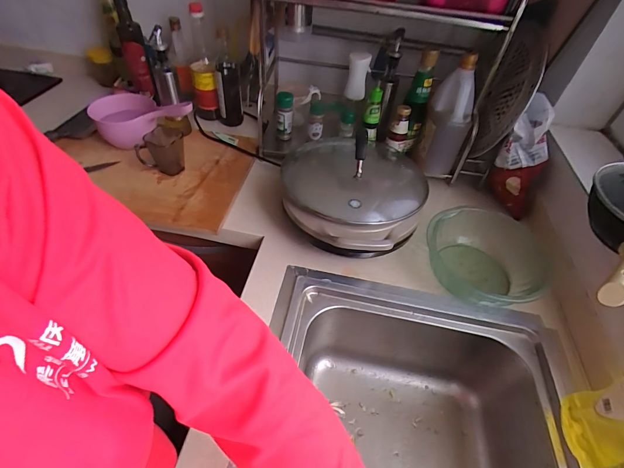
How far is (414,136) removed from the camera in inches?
32.96

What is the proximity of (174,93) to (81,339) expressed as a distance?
0.767 metres

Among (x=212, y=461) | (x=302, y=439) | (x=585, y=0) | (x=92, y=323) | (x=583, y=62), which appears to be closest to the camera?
(x=92, y=323)

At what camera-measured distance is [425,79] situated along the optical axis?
2.421ft

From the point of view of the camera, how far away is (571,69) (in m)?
0.737

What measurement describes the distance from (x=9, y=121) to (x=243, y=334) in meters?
0.169

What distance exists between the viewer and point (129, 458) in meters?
0.228

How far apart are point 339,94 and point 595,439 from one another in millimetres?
991

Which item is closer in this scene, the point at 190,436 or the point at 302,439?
the point at 302,439

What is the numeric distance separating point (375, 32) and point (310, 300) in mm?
680

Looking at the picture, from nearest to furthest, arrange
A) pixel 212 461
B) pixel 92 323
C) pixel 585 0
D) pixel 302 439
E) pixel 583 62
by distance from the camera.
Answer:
pixel 92 323
pixel 302 439
pixel 212 461
pixel 585 0
pixel 583 62

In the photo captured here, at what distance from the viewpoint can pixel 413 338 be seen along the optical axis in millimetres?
657

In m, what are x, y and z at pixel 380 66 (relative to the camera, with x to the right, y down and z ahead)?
(0.178, -0.432, 0.872)

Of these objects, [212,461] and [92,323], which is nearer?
[92,323]

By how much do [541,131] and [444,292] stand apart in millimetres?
401

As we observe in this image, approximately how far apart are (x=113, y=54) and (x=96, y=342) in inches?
46.65

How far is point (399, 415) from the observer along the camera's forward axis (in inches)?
26.39

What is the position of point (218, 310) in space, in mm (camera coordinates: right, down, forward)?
(-62, 51, 223)

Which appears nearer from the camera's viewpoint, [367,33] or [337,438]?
[337,438]

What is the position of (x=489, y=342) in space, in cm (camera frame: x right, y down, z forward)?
(30.9, 19.0, 59.0)

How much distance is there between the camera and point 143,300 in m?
0.193

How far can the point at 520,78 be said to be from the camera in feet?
2.205

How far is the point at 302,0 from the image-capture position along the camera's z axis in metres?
0.666
